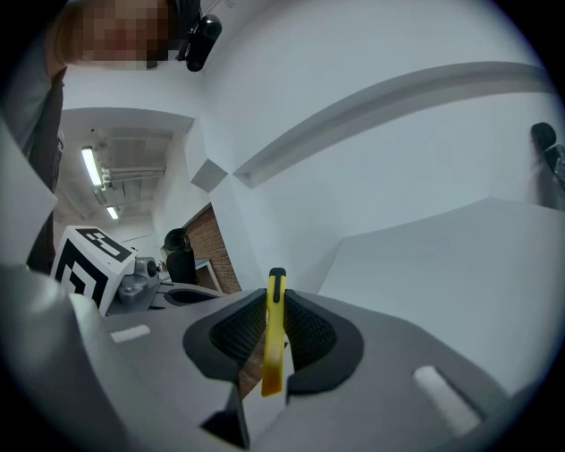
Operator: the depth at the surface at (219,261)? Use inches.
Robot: 70.3
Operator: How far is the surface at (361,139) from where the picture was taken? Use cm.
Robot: 61.6
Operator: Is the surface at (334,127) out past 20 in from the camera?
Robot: yes
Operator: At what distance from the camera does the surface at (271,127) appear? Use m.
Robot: 0.737
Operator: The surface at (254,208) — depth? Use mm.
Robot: 1110
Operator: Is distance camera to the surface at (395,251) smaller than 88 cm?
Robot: yes
